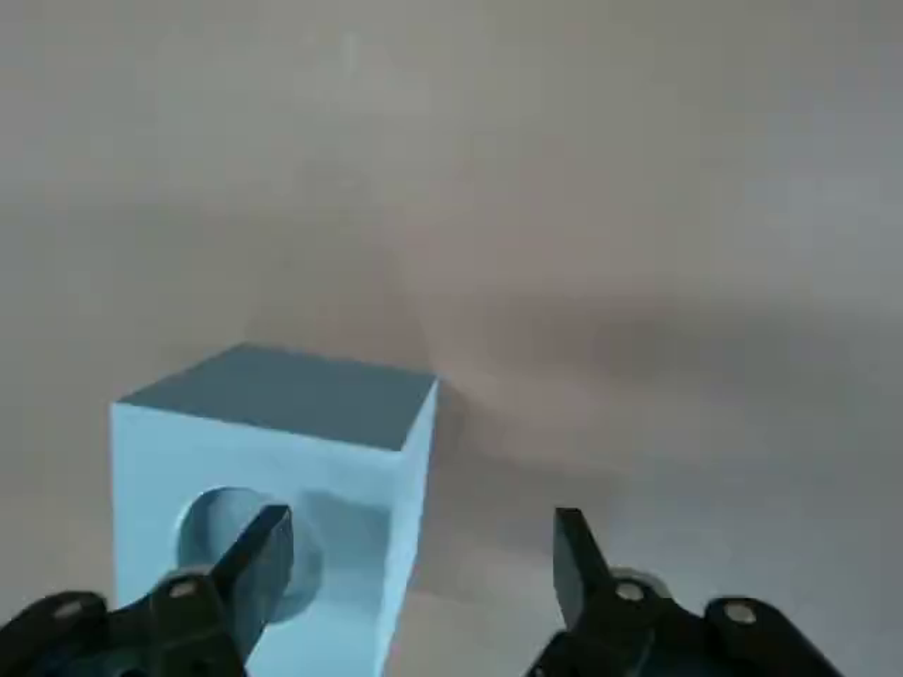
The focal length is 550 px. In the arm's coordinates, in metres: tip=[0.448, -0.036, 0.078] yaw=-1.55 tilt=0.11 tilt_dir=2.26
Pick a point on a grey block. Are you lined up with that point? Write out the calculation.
Grey block: pixel (270, 494)
Where the gripper would land: (455, 424)
Error right in the image ~ -0.050 m
Error up in the image ~ 0.002 m
Image right, in the arm's axes = (cos(yaw), sin(yaw)) = (cos(-1.55), sin(-1.55)) = (0.021, -1.000)
Image up, in the arm's axes = (-sin(yaw), cos(yaw)) = (1.000, 0.021)
Move = error right * image right + error up * image up = -0.050 * (0.021, -1.000) + 0.002 * (1.000, 0.021) = (0.001, 0.050) m
Goal = tip + move = (0.448, -0.036) + (0.001, 0.050) = (0.449, 0.014) m
Distance to move = sqrt(0.001**2 + 0.050**2) = 0.050 m
Lined up (within 0.02 m)? 0.050 >= 0.02, so no
